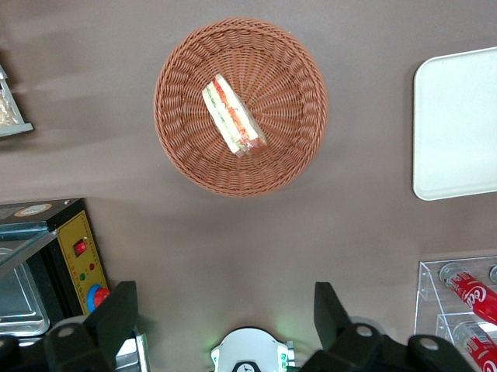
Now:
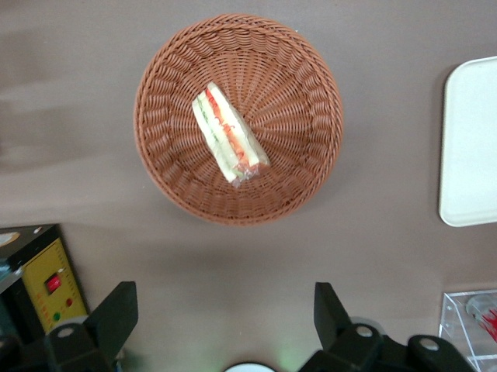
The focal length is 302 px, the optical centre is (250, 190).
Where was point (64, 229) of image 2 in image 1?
[88, 203]
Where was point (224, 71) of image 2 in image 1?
[229, 65]
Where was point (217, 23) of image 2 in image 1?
[223, 25]
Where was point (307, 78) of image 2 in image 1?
[298, 71]
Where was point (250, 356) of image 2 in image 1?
[249, 321]
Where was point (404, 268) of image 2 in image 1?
[384, 239]
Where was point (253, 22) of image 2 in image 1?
[253, 24]
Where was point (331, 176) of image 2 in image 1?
[319, 156]
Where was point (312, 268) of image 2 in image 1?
[304, 239]
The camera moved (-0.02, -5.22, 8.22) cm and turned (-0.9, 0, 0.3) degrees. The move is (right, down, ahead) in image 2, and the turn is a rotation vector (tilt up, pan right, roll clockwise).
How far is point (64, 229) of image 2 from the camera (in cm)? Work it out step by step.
Same point in image 1: (88, 203)
Lens distortion: small
With the camera's turn undone = (88, 203) rotated by (0.9, 0, -0.3) degrees = (88, 199)
Shift in y = 199 − 229 = -30 px
Pixels from centre = 199 − 190 = 9 px
Depth = (focal length × move down − pixels from centre × move ahead) / shift = (302 × (-5.22) − 9 × 8.22) / (-30) = (-1576.44 − 73.98) / (-30) = -1650.42 / (-30) = 55.0 cm
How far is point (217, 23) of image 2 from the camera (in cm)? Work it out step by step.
Same point in image 1: (223, 25)
Lens distortion: small
With the camera's turn undone = (223, 25) rotated by (0.9, 0, -0.3) degrees = (222, 19)
Shift in x = 222 − 217 = 5 px, too small to triangulate
Depth ≈ 37.7 cm
